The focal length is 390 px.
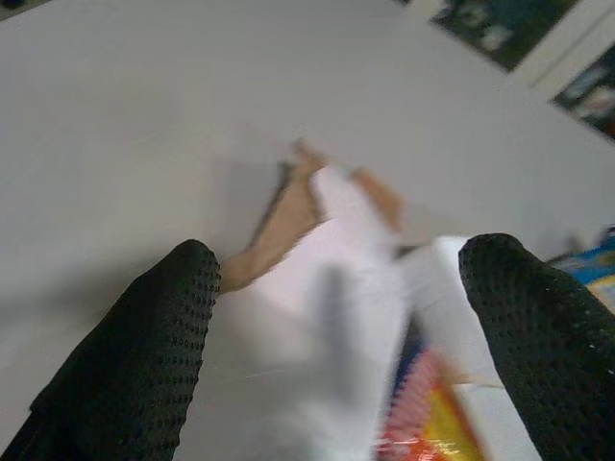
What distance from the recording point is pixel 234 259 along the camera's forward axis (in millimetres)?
195

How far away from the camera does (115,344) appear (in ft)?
0.199

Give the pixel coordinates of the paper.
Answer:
[327, 327]

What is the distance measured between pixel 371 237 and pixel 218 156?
0.360 feet

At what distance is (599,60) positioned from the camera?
2.944ft

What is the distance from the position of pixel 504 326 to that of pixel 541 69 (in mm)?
1056

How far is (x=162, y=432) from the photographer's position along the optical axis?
66 millimetres

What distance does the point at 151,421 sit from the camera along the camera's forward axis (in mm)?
63

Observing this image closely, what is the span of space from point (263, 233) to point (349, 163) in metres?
0.123

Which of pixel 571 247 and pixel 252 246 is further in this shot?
pixel 571 247

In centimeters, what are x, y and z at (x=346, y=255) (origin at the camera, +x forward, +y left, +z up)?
(21.3, -1.9, -1.5)

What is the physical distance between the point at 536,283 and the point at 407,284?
0.145 meters

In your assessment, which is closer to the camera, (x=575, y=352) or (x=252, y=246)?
(x=575, y=352)

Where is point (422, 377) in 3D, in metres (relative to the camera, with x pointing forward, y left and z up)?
(0.188, -0.054, -0.073)

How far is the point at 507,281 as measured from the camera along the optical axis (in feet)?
0.260

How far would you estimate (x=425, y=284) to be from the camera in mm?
206

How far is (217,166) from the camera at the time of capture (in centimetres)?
24.4

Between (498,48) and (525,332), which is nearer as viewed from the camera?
(525,332)
